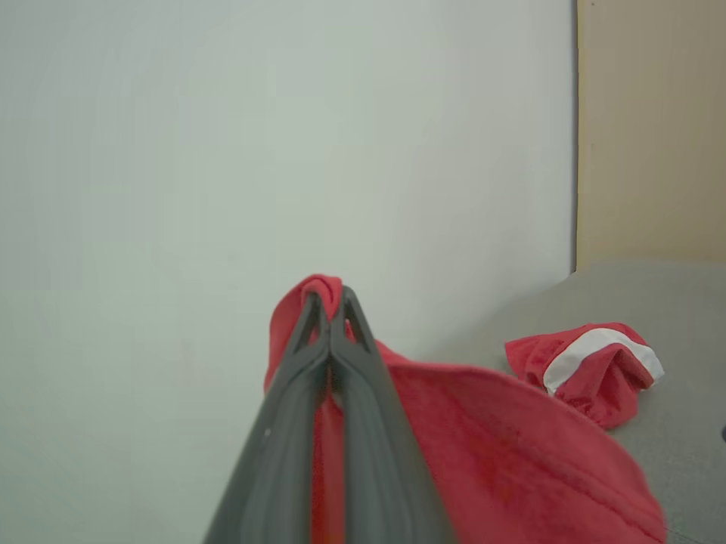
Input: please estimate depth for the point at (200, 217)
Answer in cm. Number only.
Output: 45.5
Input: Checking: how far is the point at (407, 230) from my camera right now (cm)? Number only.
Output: 76.7
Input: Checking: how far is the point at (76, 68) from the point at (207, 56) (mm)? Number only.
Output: 153
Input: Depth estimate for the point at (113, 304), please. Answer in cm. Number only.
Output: 38.2
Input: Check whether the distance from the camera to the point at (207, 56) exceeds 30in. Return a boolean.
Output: False
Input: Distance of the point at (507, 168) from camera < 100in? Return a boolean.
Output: True
